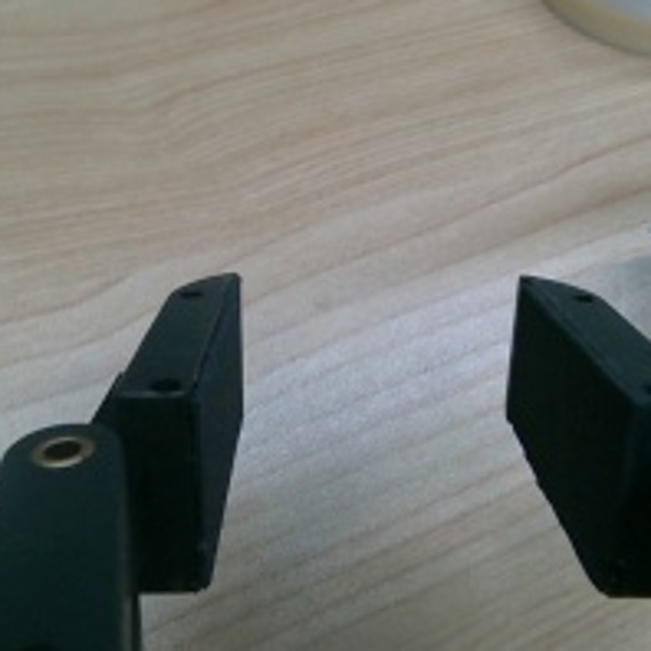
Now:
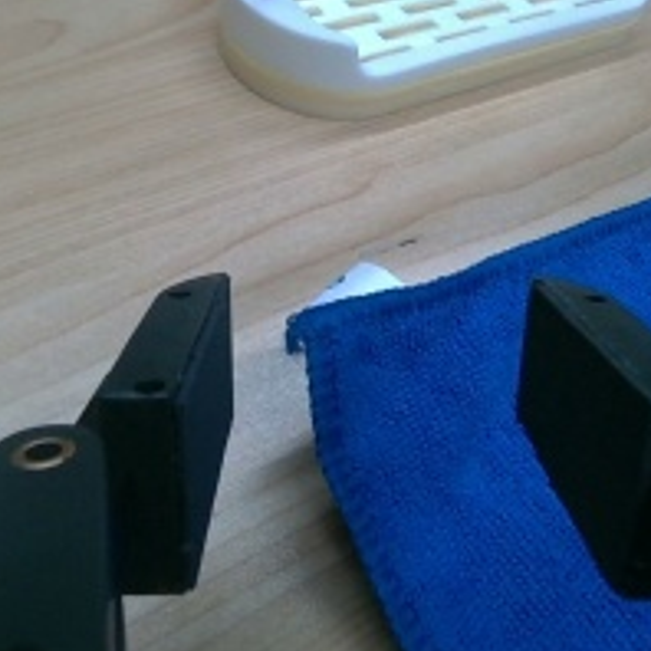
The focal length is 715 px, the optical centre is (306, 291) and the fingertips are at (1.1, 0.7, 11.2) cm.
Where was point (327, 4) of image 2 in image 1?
out of view
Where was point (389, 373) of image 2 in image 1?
out of view
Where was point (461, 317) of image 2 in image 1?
out of view
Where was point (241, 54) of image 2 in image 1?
out of view
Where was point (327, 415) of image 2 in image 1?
out of view
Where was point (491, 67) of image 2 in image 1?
out of view
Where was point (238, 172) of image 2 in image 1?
[569, 100]
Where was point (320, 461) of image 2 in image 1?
out of view
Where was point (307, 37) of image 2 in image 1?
out of view
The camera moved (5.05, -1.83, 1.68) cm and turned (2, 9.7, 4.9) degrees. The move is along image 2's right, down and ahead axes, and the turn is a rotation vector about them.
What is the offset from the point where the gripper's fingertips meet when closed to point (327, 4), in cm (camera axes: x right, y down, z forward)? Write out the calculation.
Same point in image 1: out of view, so can't triangulate
Depth: about 21.7 cm
Right of the camera = (x - centre x) * depth / focal length = (327 - 306) * 21.7 / 715 = 0.6 cm
Down from the camera = (y - centre y) * depth / focal length = (4 - 291) * 21.7 / 715 = -8.7 cm
Offset = (right, down, depth) - fingertips = (0.6, -8.7, 21.7) - (1.1, 0.7, 11.2) = (-0.5, -9.4, 10.5) cm
Is that point where the fingertips would close? no
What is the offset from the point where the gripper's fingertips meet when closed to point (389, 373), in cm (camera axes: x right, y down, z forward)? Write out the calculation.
Same point in image 1: out of view, so can't triangulate
Depth: about 14.6 cm
Right of the camera = (x - centre x) * depth / focal length = (389 - 306) * 14.6 / 715 = 1.7 cm
Down from the camera = (y - centre y) * depth / focal length = (373 - 291) * 14.6 / 715 = 1.7 cm
Offset = (right, down, depth) - fingertips = (1.7, 1.7, 14.6) - (1.1, 0.7, 11.2) = (0.6, 1.0, 3.4) cm
Is that point where the fingertips would close? no
